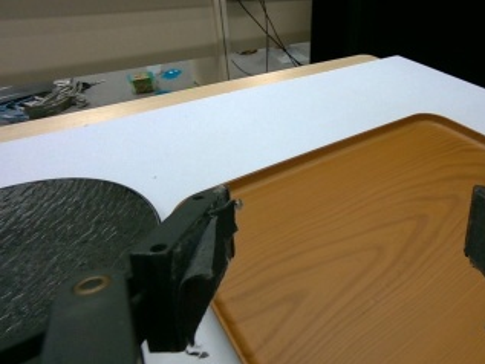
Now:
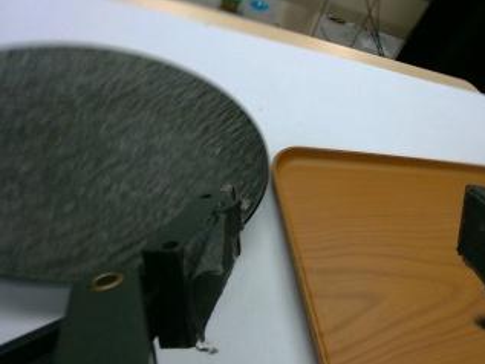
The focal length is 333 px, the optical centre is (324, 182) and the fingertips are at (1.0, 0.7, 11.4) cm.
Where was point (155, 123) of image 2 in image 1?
[46, 239]
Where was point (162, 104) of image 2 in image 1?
[50, 219]
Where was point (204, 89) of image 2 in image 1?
[86, 186]
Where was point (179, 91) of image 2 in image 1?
[63, 199]
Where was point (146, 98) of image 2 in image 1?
[31, 221]
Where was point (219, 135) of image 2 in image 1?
[112, 221]
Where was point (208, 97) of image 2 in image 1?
[92, 191]
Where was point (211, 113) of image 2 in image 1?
[99, 205]
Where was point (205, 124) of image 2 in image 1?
[96, 218]
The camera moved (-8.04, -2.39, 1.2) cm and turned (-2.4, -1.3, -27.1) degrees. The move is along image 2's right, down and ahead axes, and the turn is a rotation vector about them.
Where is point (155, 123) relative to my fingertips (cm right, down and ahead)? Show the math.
In image 1: (46, 239)
Lens distortion: small
Without the rotation = (46, 239) rotated by (2.4, 1.3, 27.1) degrees = (66, 96)
Disparity in x = 66 - 155 = -89 px
Pixels from centre = 66 - 324 = -258 px
Depth = (focal length · move right - pixels from centre · move ahead) / disparity = (333 · (-8.04) - (-258) · 1.2) / (-89) = (-2677.32 - (-309.6)) / (-89) = -2367.72 / (-89) = 26.6 cm
Right of the camera = (x - centre x) · depth / focal length = (155 - 324) · 26.6 / 333 = -13.5 cm
Down from the camera = (y - centre y) · depth / focal length = (123 - 182) · 26.6 / 333 = -4.7 cm
Offset = (right, down, depth) - fingertips = (-13.5, -4.7, 26.6) - (1.0, 0.7, 11.4) = (-14.5, -5.4, 15.2) cm
Between the fingers? no
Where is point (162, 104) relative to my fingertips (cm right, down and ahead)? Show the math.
In image 1: (50, 219)
Lens distortion: small
Without the rotation = (50, 219) rotated by (2.4, 1.3, 27.1) degrees = (77, 80)
Disparity in x = 77 - 162 = -85 px
Pixels from centre = 77 - 324 = -247 px
Depth = (focal length · move right - pixels from centre · move ahead) / disparity = (333 · (-8.04) - (-247) · 1.2) / (-85) = (-2677.32 - (-296.4)) / (-85) = -2380.92 / (-85) = 28.0 cm
Right of the camera = (x - centre x) · depth / focal length = (162 - 324) · 28.0 / 333 = -13.6 cm
Down from the camera = (y - centre y) · depth / focal length = (104 - 182) · 28.0 / 333 = -6.6 cm
Offset = (right, down, depth) - fingertips = (-13.6, -6.6, 28.0) - (1.0, 0.7, 11.4) = (-14.6, -7.3, 16.6) cm
Between the fingers? no
